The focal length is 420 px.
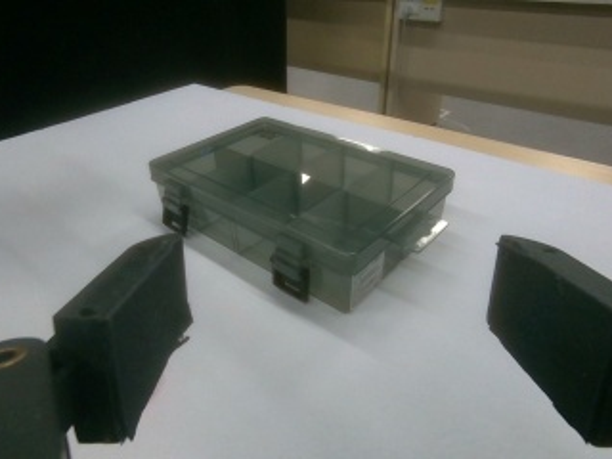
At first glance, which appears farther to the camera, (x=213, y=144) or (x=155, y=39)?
(x=155, y=39)

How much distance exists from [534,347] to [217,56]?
1445 mm

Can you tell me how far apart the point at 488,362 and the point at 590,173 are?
32.4 centimetres

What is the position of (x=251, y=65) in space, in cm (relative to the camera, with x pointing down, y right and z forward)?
(-58.0, -19.4, 147.1)

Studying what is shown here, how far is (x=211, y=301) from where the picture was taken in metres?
0.262

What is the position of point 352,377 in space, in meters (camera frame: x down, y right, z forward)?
(0.076, 0.024, 0.213)

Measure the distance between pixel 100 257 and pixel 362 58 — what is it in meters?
1.751

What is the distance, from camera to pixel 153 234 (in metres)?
0.326

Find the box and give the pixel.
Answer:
(301, 207)

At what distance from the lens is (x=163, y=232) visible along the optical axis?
32.9cm

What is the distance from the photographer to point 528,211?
0.340 m

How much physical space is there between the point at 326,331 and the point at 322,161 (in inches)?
6.02

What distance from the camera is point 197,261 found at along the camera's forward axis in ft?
0.970

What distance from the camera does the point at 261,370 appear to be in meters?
0.218

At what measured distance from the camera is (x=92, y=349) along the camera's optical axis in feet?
0.207

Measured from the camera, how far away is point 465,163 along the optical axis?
1.361ft

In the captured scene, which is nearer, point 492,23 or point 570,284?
point 570,284

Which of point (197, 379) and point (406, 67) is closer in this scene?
point (197, 379)
